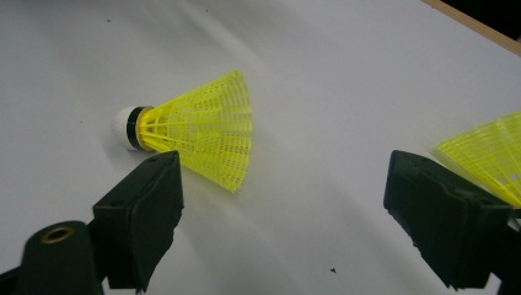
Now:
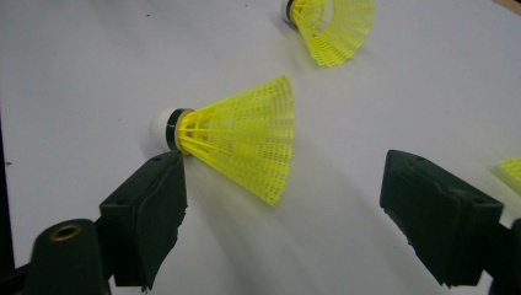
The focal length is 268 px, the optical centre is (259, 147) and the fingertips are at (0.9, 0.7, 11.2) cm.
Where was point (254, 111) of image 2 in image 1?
[212, 106]
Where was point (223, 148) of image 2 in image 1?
[183, 142]
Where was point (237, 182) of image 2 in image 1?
[199, 173]
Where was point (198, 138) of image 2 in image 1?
[159, 133]
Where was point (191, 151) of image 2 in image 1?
[152, 146]
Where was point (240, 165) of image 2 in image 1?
[201, 157]
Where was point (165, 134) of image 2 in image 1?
[126, 131]
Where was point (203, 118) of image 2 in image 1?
[162, 114]
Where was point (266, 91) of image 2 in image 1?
[221, 87]
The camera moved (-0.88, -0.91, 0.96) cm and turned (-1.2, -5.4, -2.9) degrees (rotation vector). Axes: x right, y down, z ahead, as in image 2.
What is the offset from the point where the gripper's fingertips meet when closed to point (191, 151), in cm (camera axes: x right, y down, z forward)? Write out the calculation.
Same point in image 1: (152, 146)
Lens distortion: small
Without the rotation = (152, 146) rotated by (1.2, 5.4, 2.9) degrees = (181, 136)
Disparity in y = 136 − 151 = -15 px
Pixels from centre = 136 − 147 = -11 px
Depth = (focal length × move down − pixels from centre × move ahead) / disparity = (268 × (-0.91) − (-11) × 0.96) / (-15) = (-243.88 − (-10.56)) / (-15) = -233.32 / (-15) = 15.6 cm
Right of the camera = (x − centre x) × depth / focal length = (191 − 259) × 15.6 / 268 = -4.0 cm
Down from the camera = (y − centre y) × depth / focal length = (151 − 147) × 15.6 / 268 = 0.2 cm
From the fingertips = (right, down, depth) − fingertips = (-4.0, 0.2, 15.6) − (0.9, 0.7, 11.2) = (-4.9, -0.5, 4.4) cm
Between the fingers? no
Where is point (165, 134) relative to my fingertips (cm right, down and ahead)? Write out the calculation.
Same point in image 1: (126, 131)
Lens distortion: small
Without the rotation = (126, 131) rotated by (1.2, 5.4, 2.9) degrees = (157, 120)
Disparity in y = 120 − 134 = -14 px
Pixels from centre = 120 − 147 = -27 px
Depth = (focal length × move down − pixels from centre × move ahead) / disparity = (268 × (-0.91) − (-27) × 0.96) / (-14) = (-243.88 − (-25.92)) / (-14) = -217.96 / (-14) = 15.6 cm
Right of the camera = (x − centre x) × depth / focal length = (165 − 259) × 15.6 / 268 = -5.5 cm
Down from the camera = (y − centre y) × depth / focal length = (134 − 147) × 15.6 / 268 = -0.8 cm
From the fingertips = (right, down, depth) − fingertips = (-5.5, -0.8, 15.6) − (0.9, 0.7, 11.2) = (-6.4, -1.5, 4.4) cm
Between the fingers? no
